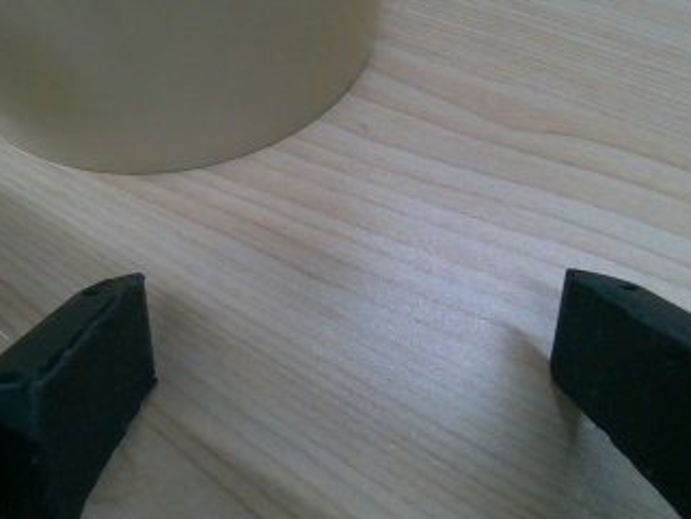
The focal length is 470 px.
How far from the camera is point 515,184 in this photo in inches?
4.92

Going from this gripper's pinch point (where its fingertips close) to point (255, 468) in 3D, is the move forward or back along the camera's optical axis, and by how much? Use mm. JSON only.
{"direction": "back", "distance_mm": 23}

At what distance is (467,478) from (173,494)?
0.183ft

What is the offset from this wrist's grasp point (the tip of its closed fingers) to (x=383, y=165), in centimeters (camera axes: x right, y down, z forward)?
(0.9, -3.1, 1.3)

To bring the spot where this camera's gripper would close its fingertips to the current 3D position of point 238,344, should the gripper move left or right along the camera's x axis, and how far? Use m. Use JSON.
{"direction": "left", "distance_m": 0.024}

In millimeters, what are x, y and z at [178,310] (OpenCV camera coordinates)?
(-38, 11, 103)

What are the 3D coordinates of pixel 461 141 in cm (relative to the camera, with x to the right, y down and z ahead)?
(3.1, -3.2, 13.1)

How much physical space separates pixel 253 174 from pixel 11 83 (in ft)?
0.18

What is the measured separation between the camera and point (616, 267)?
0.12 m

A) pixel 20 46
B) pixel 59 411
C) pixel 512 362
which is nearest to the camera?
pixel 59 411

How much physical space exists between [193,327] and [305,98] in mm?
64

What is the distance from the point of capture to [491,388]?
3.93 inches

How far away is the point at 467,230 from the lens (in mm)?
118

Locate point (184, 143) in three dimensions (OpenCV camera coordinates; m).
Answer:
(-0.039, -0.028, 0.111)

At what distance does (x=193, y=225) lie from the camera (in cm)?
11.4

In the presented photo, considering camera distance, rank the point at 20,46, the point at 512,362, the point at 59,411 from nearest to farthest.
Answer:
the point at 59,411 < the point at 20,46 < the point at 512,362

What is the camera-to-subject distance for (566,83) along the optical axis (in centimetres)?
14.4

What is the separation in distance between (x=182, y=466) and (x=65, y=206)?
0.07 metres

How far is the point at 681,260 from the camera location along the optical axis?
4.62 inches

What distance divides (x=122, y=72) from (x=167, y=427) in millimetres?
71

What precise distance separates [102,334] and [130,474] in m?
0.04

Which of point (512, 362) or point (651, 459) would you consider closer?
point (651, 459)

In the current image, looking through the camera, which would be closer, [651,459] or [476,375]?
[651,459]

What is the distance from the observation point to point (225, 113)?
0.355 feet

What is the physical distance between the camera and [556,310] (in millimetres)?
109

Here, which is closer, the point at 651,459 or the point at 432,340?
the point at 651,459

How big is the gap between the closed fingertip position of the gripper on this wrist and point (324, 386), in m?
0.03
